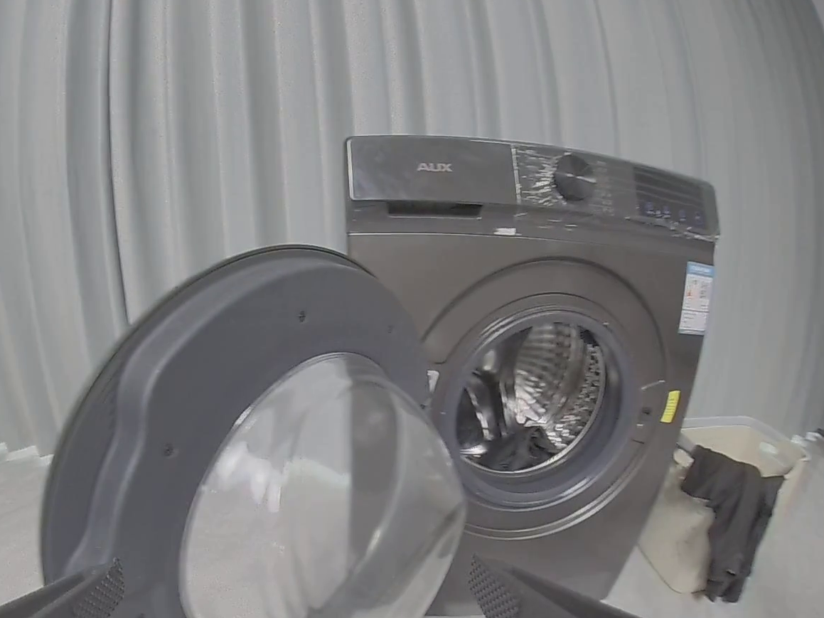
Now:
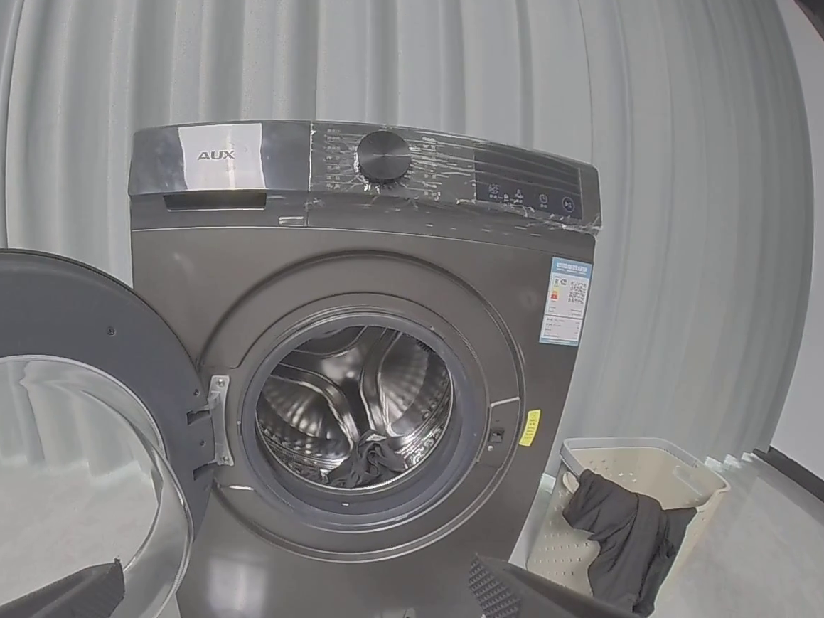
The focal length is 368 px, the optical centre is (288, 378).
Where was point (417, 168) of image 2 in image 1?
[598, 188]
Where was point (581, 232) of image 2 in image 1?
[708, 240]
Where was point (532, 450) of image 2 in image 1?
[671, 426]
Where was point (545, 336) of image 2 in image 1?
[682, 328]
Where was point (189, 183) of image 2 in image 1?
[411, 192]
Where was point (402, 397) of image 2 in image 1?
[533, 388]
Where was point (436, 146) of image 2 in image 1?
[607, 168]
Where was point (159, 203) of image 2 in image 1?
[382, 208]
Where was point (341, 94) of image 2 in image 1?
[450, 103]
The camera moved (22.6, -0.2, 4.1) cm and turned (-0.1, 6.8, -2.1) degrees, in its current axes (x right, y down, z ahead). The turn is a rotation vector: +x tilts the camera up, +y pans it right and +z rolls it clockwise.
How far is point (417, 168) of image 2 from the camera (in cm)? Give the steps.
Match in image 1: (598, 188)
Lens distortion: too large to triangulate
Estimated depth: about 36.8 cm
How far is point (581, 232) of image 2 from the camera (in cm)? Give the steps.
Match in image 1: (708, 240)
Lens distortion: too large to triangulate
Estimated depth: about 36.8 cm
